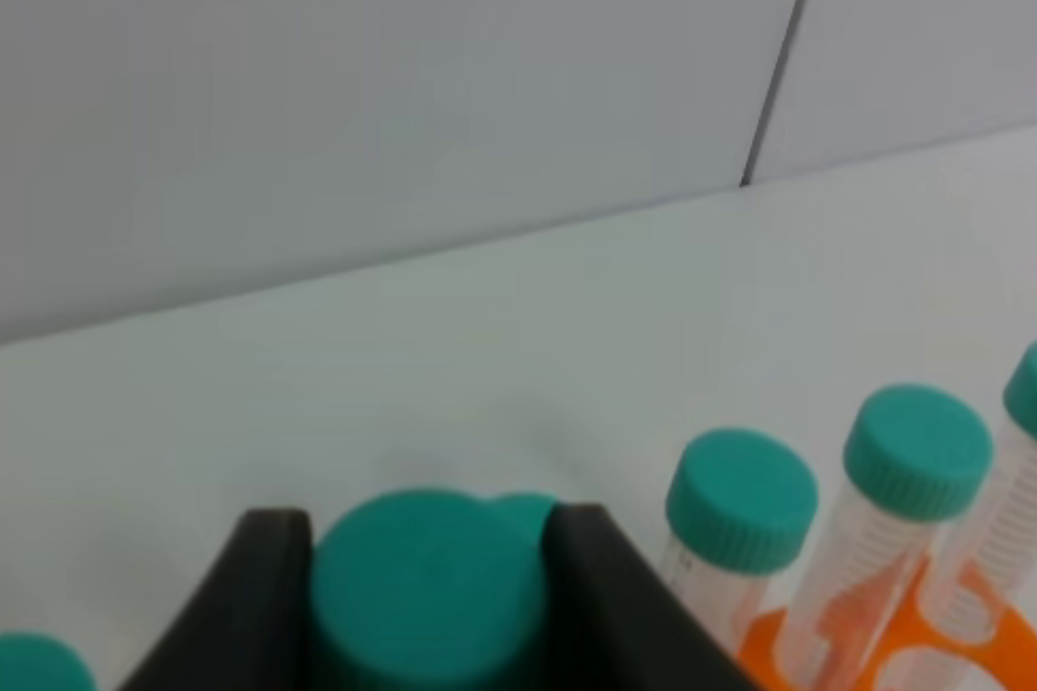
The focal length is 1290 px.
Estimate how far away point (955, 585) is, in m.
0.26
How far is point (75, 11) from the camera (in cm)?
34.2
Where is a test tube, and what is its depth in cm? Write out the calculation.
Pixel: (423, 617)
Endpoints: (312, 638), (542, 640)
Apparent size = √((542 - 312)² + (640 - 638)²) = 230 px
Actual size ≈ 1.8 cm
Distance = focal length × actual size / apparent size = 1290 × 1.8 / 230 = 10.1 cm
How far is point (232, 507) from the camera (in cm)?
35.4
